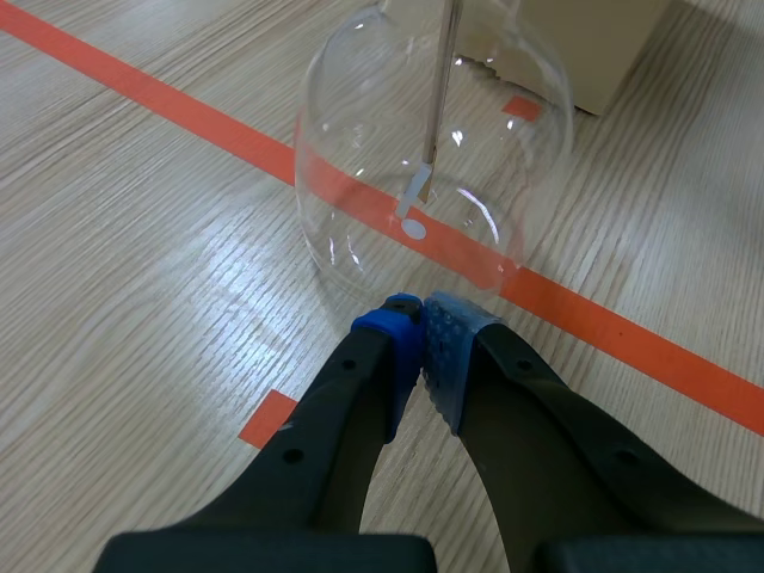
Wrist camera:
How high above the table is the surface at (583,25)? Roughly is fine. 4 centimeters.
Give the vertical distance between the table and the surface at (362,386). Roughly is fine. 8 centimeters.
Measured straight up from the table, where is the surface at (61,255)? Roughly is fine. 0 centimeters.
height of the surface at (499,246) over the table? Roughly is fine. 0 centimeters.
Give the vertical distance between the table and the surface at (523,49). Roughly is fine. 2 centimeters.
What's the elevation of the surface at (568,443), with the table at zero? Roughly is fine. 9 centimeters.
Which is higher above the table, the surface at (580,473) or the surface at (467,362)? The surface at (580,473).
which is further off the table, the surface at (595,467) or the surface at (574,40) The surface at (595,467).
